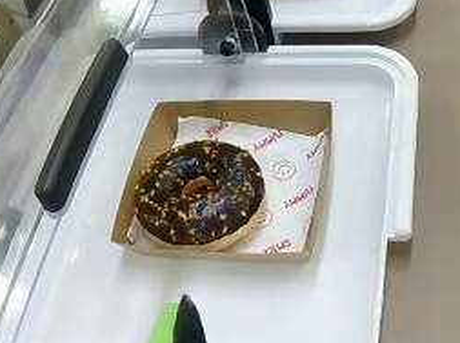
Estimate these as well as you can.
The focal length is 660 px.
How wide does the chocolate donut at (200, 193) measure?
9.0 centimetres.
